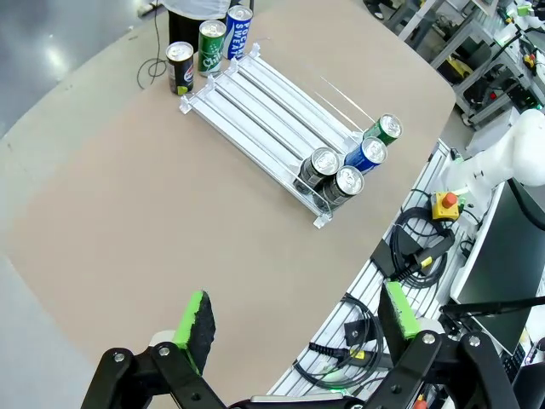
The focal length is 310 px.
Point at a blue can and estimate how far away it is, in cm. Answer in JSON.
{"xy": [370, 153], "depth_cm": 50.9}
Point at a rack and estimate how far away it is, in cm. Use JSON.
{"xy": [250, 102], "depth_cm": 63.9}
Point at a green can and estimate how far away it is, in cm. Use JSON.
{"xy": [213, 30], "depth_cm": 52.0}
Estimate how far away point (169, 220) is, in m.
0.545
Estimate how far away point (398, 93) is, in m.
0.769
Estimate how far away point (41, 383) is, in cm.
101.1
